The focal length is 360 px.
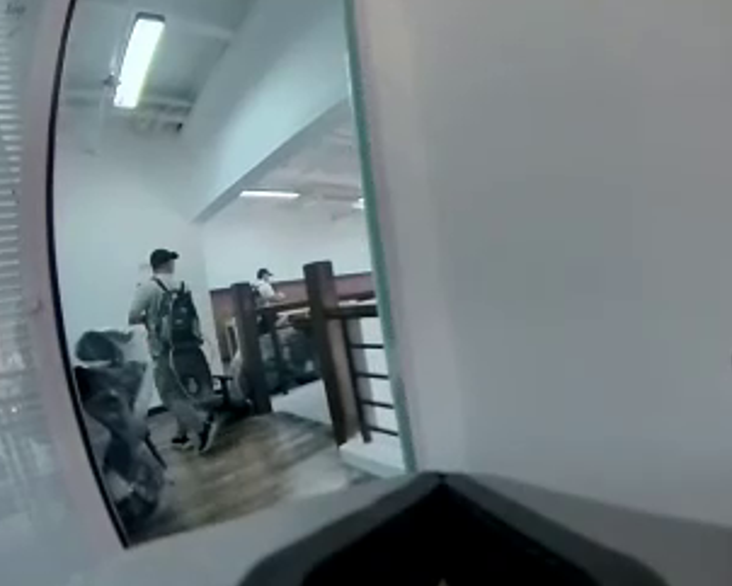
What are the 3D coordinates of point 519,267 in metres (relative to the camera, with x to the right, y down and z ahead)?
(0.466, -0.079, 1.043)

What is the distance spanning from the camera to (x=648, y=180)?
0.740 m

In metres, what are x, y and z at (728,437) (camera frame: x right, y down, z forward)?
(0.921, 0.385, 0.633)

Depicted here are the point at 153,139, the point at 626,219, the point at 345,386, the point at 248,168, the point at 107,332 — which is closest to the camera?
the point at 626,219

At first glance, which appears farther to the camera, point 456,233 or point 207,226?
point 207,226

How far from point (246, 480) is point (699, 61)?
2.675 metres

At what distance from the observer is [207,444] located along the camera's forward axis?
2.620 metres

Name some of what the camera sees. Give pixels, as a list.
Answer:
- door (355, 165)

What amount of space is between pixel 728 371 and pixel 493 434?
0.772 metres

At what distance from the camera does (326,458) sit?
2.155m

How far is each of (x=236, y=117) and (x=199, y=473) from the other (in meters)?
2.654

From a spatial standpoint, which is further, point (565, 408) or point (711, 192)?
point (565, 408)

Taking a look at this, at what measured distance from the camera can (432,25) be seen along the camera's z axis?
114.5 cm

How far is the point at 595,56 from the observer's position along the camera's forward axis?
77.9 centimetres

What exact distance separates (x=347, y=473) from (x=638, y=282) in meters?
1.739

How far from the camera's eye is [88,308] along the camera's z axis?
314.8 cm

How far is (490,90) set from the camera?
1.027 metres

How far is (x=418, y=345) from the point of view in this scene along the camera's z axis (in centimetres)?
115.5
